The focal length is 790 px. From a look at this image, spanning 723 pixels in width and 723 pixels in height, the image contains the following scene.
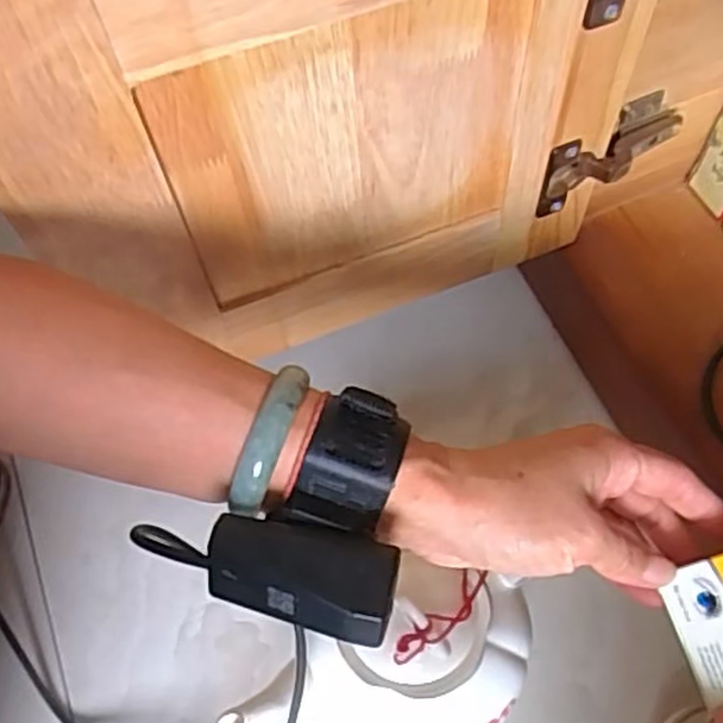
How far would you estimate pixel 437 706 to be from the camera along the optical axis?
0.422m

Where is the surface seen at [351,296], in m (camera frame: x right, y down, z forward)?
(-0.005, -0.039, 0.487)

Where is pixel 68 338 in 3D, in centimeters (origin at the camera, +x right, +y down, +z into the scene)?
(-10.4, -0.8, 28.7)

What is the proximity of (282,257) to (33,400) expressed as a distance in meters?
0.175

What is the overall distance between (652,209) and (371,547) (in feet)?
1.218

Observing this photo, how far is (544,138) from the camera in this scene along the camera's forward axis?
0.428 m

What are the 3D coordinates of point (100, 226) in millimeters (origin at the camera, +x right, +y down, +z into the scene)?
(-115, -59, 358)

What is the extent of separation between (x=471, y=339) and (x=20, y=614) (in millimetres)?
371

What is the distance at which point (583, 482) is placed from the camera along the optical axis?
0.310 meters

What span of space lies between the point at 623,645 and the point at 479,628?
14.9 cm

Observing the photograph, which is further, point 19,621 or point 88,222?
point 19,621

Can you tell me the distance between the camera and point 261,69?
12.76 inches

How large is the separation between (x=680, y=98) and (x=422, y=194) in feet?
0.575

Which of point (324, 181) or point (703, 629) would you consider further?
point (324, 181)

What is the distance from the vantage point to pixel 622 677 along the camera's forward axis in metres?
0.491

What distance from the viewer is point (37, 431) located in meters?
0.299

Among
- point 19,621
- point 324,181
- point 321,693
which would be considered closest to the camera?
point 324,181

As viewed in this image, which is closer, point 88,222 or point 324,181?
point 88,222

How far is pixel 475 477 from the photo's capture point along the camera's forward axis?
0.994 ft

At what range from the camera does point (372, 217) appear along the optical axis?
43.6cm

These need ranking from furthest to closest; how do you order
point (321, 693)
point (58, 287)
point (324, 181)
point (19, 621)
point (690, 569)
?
point (19, 621) → point (321, 693) → point (324, 181) → point (690, 569) → point (58, 287)

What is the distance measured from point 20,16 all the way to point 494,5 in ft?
0.610

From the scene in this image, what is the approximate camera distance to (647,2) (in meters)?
0.369
